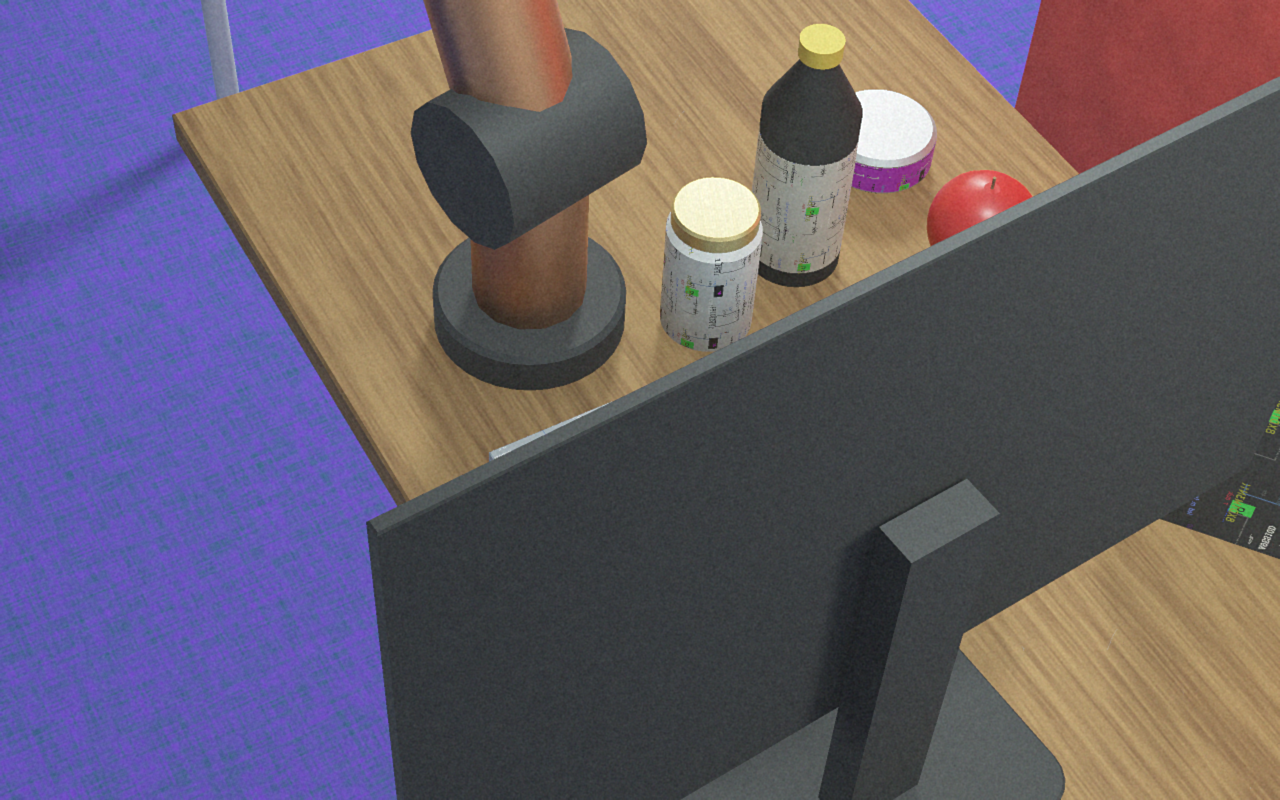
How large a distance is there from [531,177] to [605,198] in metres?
0.27

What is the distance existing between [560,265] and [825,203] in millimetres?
196

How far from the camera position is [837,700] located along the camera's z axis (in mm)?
1089

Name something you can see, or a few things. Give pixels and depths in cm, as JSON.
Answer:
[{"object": "can", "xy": [892, 143], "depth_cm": 149.2}, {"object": "jar", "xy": [710, 264], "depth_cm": 132.5}]

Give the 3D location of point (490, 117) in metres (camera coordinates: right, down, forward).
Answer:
(-0.091, -0.172, 1.214)

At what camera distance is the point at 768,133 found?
1.35 metres

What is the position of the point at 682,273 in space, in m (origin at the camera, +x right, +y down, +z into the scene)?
(0.029, -0.085, 1.342)

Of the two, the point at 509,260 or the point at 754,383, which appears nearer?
the point at 754,383

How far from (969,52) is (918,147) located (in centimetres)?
116.3

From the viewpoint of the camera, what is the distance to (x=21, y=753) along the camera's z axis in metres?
1.90

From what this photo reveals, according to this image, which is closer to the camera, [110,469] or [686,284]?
[686,284]

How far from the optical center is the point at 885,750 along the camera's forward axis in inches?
43.58

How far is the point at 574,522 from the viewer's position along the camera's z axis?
79.7 cm

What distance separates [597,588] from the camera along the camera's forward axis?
84.5 cm

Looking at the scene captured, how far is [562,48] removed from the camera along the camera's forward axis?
48.41 inches

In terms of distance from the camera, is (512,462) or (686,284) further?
(686,284)

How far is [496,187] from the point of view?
4.012 feet

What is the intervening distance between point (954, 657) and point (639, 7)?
74.6cm
